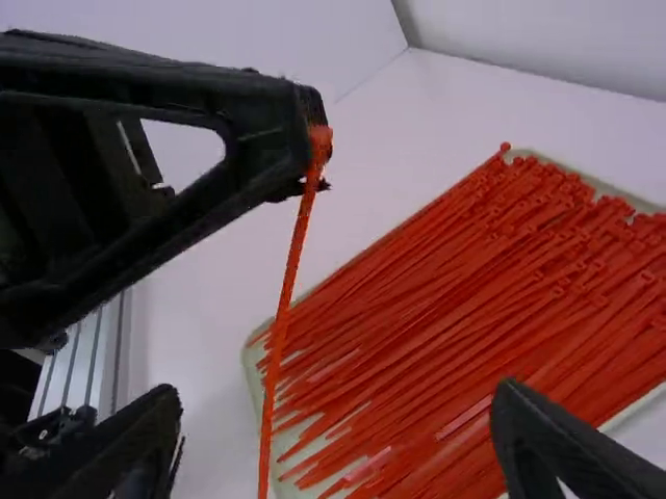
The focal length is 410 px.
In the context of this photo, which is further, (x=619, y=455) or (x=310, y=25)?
(x=310, y=25)

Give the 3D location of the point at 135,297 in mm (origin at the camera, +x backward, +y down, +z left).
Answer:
(-647, 69, 316)

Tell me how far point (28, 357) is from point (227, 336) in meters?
0.866

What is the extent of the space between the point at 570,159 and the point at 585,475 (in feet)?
1.363

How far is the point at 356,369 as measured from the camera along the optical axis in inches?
14.05

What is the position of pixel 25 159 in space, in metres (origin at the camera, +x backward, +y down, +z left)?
(-0.083, -0.019, 0.063)

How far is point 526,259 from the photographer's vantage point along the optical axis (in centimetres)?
34.1

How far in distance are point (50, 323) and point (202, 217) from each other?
41 mm

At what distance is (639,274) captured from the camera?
283 mm

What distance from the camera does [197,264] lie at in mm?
621

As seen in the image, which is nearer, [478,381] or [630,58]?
[478,381]

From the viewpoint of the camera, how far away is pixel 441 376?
0.316 meters

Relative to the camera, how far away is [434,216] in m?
0.427

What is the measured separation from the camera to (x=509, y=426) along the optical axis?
0.281ft

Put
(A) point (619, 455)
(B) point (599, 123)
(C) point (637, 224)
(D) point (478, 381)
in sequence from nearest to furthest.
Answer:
(A) point (619, 455) → (D) point (478, 381) → (C) point (637, 224) → (B) point (599, 123)

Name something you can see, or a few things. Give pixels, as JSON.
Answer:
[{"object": "orange-red cable tie", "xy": [291, 269]}]

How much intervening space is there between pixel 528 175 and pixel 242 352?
1.149ft

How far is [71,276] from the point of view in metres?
0.081
